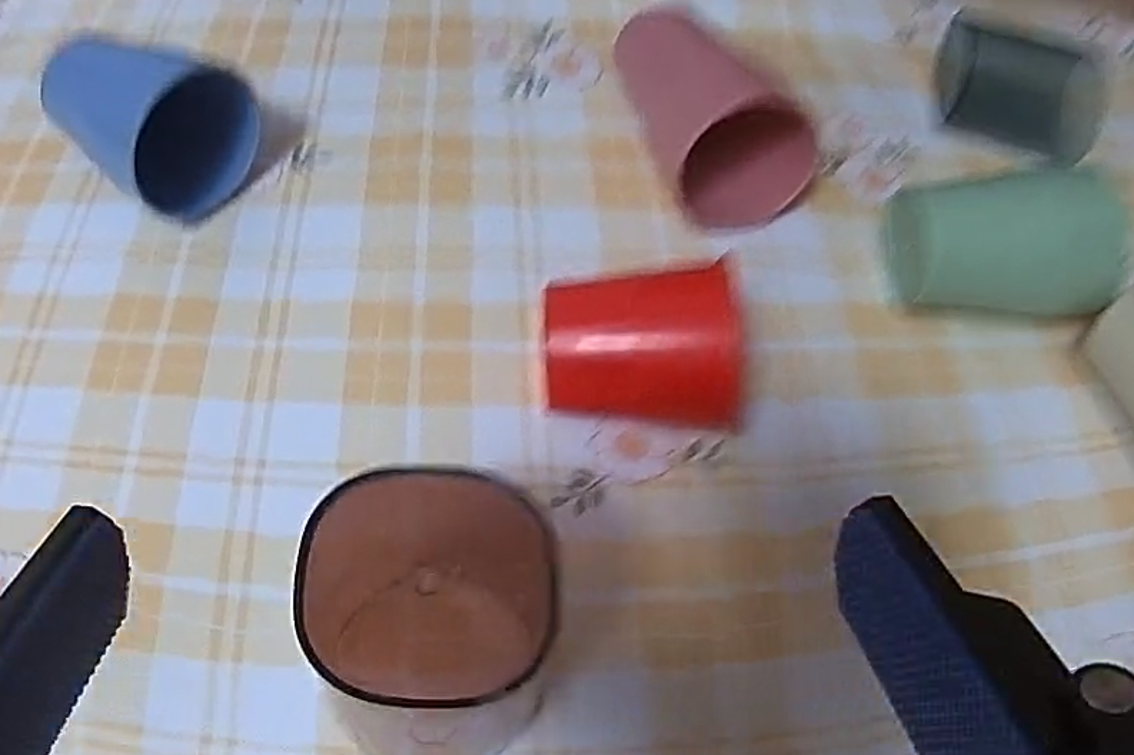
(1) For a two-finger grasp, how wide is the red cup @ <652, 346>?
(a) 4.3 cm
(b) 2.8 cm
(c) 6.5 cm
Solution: c
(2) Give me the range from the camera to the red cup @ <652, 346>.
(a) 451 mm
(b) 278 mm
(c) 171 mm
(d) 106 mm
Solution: b
